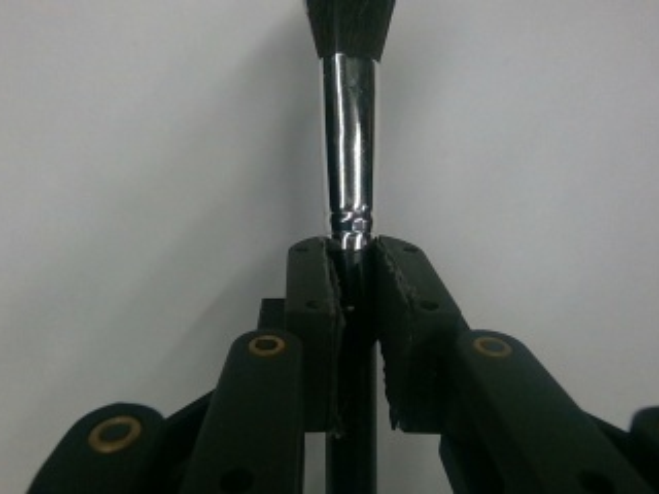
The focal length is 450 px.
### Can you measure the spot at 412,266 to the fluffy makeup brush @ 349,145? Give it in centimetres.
roughly 2.7 centimetres

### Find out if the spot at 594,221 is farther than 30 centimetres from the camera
no

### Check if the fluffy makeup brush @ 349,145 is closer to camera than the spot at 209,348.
yes

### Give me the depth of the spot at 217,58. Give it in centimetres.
roughly 14.2 centimetres

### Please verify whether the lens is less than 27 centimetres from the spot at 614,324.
yes

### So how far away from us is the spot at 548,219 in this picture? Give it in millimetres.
roughly 128 millimetres

